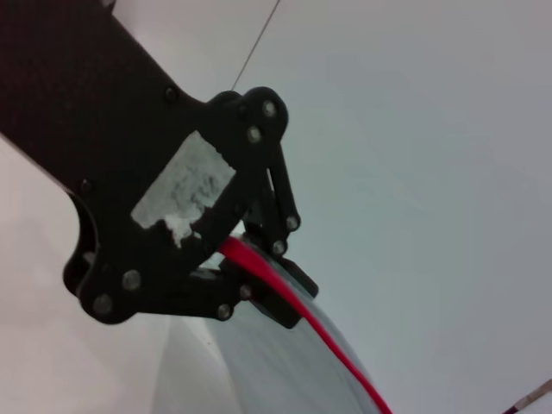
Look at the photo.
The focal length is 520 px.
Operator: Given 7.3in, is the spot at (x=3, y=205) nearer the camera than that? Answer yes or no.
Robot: no
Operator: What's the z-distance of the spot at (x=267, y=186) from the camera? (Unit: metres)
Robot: around 0.146m
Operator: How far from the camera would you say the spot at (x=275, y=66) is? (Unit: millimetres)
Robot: around 496mm
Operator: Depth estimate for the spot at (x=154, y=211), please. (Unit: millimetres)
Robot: around 128mm
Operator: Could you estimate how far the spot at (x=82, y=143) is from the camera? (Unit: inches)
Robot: around 4.6in
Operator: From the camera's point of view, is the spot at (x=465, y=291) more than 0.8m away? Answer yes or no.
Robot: no
